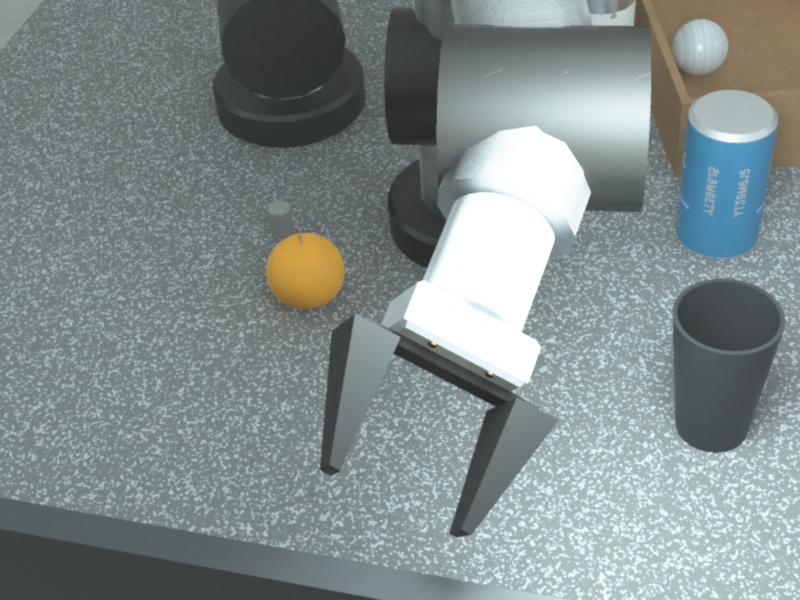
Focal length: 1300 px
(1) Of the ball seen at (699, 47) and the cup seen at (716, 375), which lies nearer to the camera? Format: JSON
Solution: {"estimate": "cup"}
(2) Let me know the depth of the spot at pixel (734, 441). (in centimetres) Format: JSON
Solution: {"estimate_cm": 88.7}
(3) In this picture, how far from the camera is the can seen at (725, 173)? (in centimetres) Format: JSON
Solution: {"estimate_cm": 97.5}
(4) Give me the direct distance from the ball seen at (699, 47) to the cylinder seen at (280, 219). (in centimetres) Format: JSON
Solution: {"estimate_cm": 42.2}
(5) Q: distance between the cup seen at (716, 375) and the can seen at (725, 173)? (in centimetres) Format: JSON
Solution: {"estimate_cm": 20.7}
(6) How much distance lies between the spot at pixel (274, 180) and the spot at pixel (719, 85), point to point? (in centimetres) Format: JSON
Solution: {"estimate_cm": 42.3}
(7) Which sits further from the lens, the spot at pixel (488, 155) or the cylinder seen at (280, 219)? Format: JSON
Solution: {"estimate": "cylinder seen at (280, 219)"}
